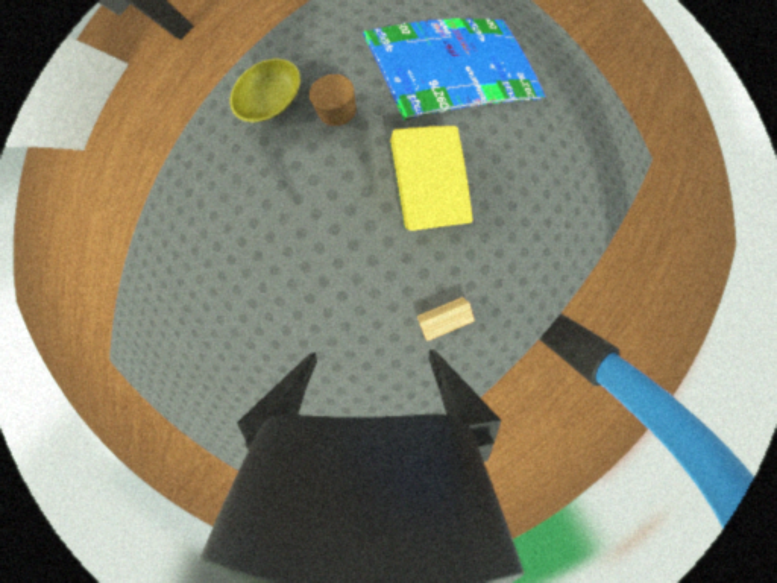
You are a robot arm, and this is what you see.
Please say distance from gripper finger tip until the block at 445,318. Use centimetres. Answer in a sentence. The block at 445,318 lies roughly 14.4 centimetres from the fingertips.
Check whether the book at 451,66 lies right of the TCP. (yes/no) Yes
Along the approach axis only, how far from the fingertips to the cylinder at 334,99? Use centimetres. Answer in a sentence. The forward distance from the fingertips along the approach axis to the cylinder at 334,99 is 8.2 centimetres.
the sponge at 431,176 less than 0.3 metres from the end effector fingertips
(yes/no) Yes
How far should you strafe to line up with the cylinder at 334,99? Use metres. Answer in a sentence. Lining my fingers up with the cylinder at 334,99 takes a sideways move of 0.038 metres to the left.
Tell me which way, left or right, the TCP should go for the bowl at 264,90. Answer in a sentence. Horizontally, the bowl at 264,90 is offset from the gripper to the left.
